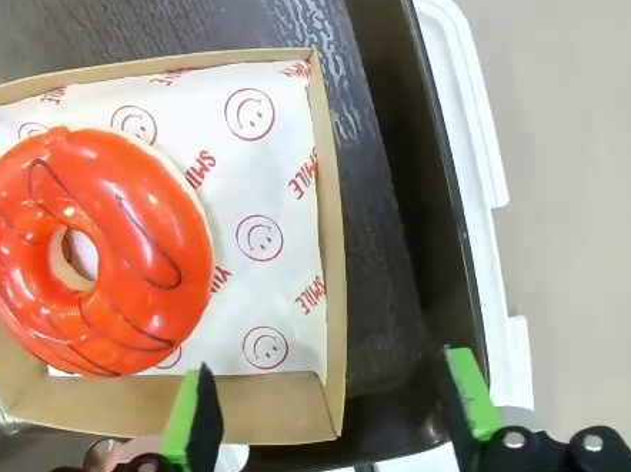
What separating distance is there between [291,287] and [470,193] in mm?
269

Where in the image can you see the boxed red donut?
[94, 250]

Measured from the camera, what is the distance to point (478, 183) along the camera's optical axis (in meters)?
0.387

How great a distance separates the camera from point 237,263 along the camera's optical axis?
0.543 ft

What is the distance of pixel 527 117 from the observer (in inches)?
15.38

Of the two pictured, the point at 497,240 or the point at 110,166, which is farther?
the point at 497,240

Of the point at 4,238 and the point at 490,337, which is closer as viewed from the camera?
the point at 4,238

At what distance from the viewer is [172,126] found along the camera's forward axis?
145mm

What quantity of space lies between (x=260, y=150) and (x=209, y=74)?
0.088ft

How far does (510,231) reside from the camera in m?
0.417

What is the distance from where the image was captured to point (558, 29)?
14.56 inches

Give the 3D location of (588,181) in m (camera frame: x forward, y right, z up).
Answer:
(0.403, 0.236, 0.046)

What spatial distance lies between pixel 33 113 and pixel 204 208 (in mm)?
67

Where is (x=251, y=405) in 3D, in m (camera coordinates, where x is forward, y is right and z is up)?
(0.176, -0.022, -0.060)

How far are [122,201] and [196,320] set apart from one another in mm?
43

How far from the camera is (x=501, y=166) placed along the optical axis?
1.238ft

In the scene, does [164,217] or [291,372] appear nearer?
[164,217]

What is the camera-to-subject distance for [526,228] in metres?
0.415
